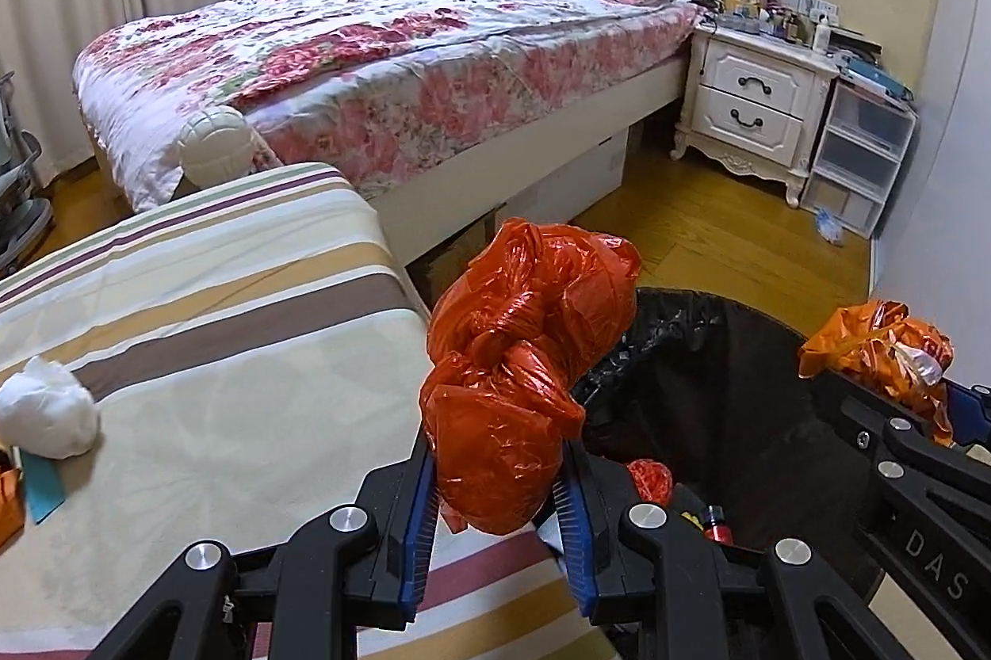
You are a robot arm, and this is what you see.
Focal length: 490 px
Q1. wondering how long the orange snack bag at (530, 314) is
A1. 6.6 centimetres

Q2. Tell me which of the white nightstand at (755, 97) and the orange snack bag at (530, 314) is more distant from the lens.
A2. the white nightstand

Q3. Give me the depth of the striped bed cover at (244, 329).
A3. 21.2 centimetres

